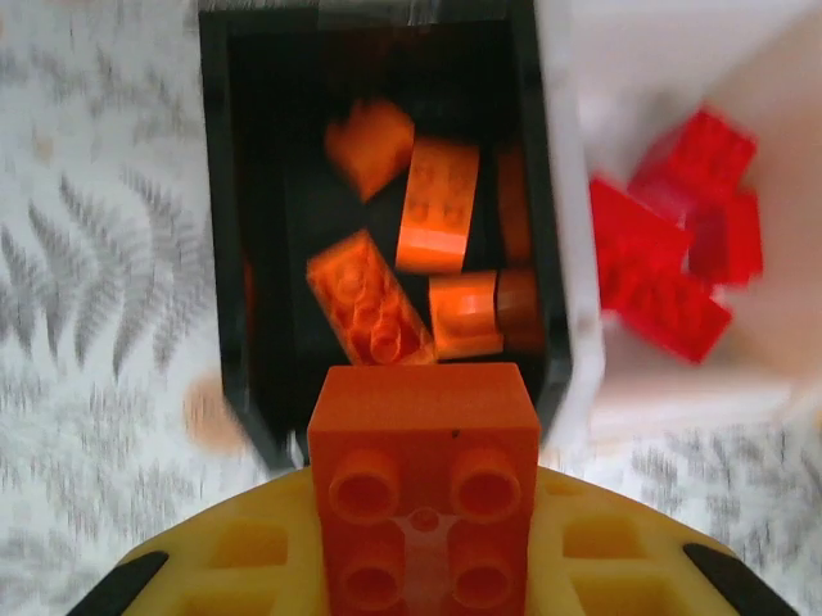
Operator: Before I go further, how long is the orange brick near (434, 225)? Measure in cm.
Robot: 6.2 centimeters.
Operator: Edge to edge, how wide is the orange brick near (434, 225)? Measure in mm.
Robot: 31 millimeters.
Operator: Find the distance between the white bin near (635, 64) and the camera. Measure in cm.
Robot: 22.1 centimeters.
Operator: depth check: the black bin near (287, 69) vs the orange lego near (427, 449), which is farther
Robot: The black bin.
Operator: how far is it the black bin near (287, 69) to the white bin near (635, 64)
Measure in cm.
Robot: 15.1 centimeters.
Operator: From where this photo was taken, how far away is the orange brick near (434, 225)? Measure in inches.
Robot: 9.0 inches.
